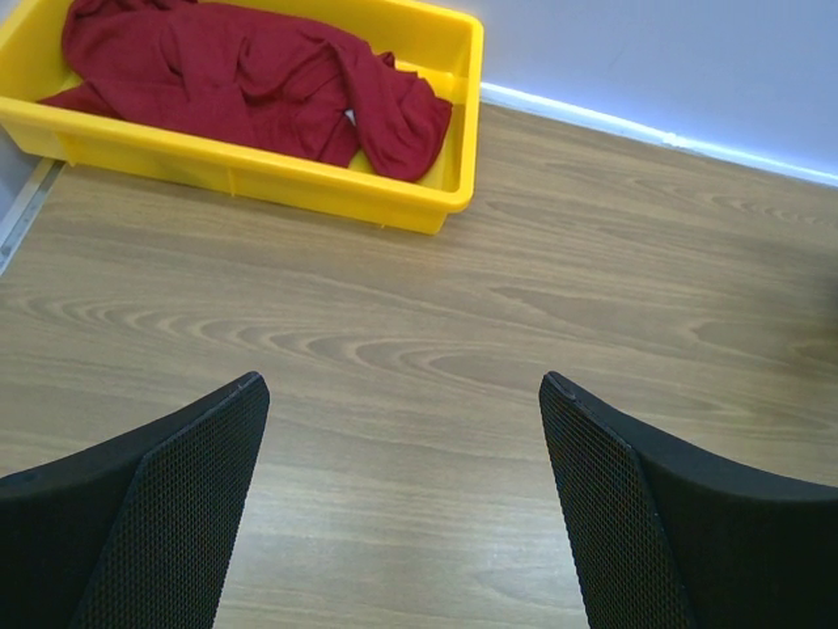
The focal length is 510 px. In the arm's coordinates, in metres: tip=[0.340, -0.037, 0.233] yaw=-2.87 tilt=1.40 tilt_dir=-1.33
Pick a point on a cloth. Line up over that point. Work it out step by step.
Cloth: at (225, 72)
Where the gripper would land: (346, 511)
Gap right in the picture ≈ -0.134 m
Gap up in the picture ≈ 0.349 m
Picture right, in the arm's axes = (cos(yaw), sin(yaw)) = (cos(-2.87), sin(-2.87)) = (-0.963, -0.268)
Picture up, in the arm's axes = (-sin(yaw), cos(yaw)) = (0.268, -0.963)
Move = gap right × picture right + gap up × picture up = -0.134 × (-0.963, -0.268) + 0.349 × (0.268, -0.963) = (0.223, -0.300) m
Target = tip + move = (0.340, -0.037) + (0.223, -0.300) = (0.563, -0.337) m
Distance to move = √(0.223² + (-0.300)²) = 0.374 m
Lined up before the move (within 0.02 m)? 0.374 ≥ 0.02, so no
